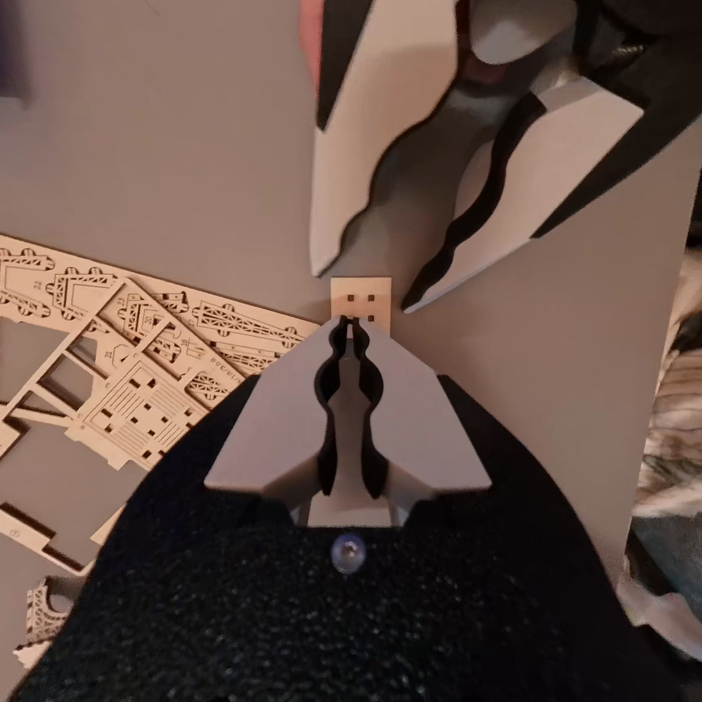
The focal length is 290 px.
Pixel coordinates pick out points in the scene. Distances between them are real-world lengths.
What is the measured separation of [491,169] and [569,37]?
0.10 m

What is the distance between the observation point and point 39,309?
0.14 metres

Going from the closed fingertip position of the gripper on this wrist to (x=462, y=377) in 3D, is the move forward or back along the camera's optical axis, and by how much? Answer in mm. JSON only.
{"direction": "forward", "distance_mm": 20}

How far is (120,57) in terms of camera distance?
0.415 feet

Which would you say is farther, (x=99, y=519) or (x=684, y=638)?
(x=684, y=638)

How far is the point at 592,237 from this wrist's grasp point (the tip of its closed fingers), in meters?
0.14

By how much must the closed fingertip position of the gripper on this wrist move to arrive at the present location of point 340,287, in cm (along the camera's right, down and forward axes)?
(-0.6, -1.9, 0.2)

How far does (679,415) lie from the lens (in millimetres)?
209

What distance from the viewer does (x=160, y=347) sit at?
15.3 centimetres

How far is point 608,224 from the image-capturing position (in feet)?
0.52

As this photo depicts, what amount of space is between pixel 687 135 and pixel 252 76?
218mm

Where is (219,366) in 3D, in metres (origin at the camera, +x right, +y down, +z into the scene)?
(-0.069, 0.008, 0.154)

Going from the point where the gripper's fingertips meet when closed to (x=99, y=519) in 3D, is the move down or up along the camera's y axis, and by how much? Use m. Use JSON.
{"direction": "down", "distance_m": 0.115}

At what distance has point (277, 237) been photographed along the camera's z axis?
0.15m

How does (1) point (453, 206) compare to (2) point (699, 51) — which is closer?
(2) point (699, 51)

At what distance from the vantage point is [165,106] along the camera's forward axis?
13.2 centimetres

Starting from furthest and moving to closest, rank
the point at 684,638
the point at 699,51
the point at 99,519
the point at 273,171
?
the point at 684,638 → the point at 99,519 → the point at 273,171 → the point at 699,51

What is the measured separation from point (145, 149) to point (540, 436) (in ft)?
0.87

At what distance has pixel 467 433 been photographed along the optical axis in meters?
0.08

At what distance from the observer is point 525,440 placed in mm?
186

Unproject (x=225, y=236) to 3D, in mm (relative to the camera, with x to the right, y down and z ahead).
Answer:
(-62, -57, 146)

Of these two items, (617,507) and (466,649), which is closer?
(466,649)

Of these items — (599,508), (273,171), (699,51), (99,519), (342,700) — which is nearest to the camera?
(342,700)

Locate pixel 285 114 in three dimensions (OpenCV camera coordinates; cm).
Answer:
(-3.0, -10.9, 13.6)

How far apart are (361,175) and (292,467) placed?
0.303 ft

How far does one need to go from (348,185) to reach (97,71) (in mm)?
128
